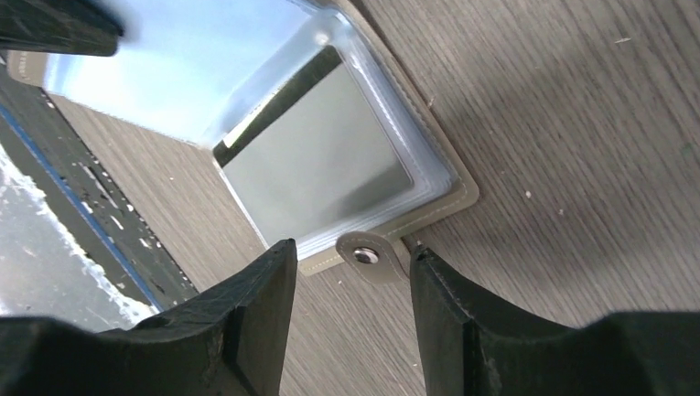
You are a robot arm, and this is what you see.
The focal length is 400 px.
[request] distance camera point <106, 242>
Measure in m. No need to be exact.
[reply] 0.30 m.
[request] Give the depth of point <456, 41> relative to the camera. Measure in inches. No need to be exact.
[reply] 5 in.
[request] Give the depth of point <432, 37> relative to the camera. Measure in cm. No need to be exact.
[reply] 12 cm.
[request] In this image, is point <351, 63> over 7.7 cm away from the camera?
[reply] Yes.
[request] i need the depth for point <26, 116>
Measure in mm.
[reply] 281 mm.
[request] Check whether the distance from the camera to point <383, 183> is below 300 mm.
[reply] Yes.
